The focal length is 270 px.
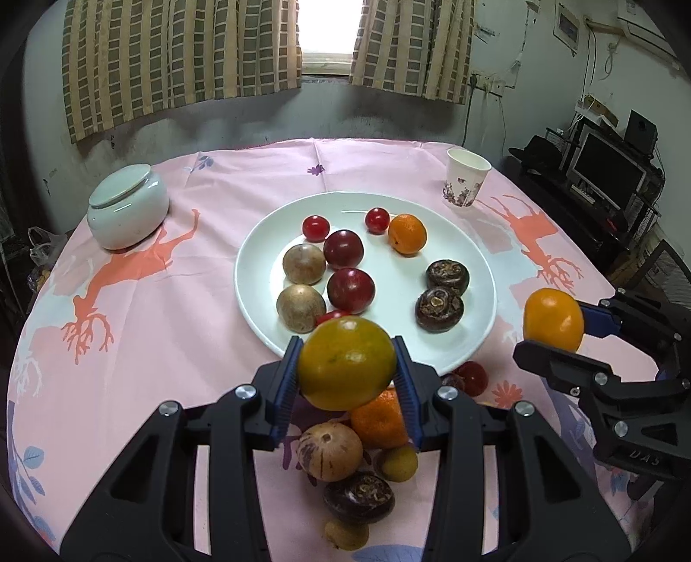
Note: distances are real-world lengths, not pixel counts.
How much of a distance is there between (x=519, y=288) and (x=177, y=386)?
377 mm

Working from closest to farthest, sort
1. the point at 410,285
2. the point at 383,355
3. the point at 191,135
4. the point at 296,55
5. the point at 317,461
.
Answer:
the point at 383,355, the point at 317,461, the point at 410,285, the point at 296,55, the point at 191,135

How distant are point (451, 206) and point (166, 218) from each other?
17.33 inches

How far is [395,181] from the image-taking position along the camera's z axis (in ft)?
1.376

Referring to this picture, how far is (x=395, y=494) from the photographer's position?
13.6 cm

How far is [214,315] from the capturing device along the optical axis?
0.227 metres

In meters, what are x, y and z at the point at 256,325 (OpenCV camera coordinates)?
(-0.065, 0.038, 0.185)

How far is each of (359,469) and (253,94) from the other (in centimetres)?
91.7

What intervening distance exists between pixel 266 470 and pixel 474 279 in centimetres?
26.1

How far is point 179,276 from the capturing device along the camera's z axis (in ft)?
0.829

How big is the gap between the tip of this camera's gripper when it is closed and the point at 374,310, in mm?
115

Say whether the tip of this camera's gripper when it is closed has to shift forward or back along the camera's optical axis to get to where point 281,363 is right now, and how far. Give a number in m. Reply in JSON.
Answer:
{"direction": "back", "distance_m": 0.037}

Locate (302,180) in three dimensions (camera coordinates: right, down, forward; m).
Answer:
(-0.067, -0.148, 0.398)

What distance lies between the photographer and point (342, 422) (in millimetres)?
171

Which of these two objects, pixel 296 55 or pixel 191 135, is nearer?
pixel 296 55

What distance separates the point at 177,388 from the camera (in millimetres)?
173

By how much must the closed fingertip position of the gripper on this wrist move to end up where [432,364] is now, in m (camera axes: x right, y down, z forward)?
(0.069, 0.036, 0.062)

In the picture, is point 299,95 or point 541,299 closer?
point 541,299

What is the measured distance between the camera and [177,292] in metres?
0.238

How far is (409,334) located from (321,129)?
91.5 centimetres

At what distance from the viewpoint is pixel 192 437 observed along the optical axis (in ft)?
0.204

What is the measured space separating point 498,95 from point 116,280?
1.466 meters

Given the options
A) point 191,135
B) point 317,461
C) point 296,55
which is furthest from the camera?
point 191,135

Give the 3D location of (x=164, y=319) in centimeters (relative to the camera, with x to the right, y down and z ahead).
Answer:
(-17.7, 4.5, 21.4)

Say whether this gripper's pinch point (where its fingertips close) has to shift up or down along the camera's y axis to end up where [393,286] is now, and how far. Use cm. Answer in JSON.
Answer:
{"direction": "up", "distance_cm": 2.2}

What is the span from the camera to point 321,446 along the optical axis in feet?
0.436

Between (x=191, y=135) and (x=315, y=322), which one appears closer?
(x=315, y=322)
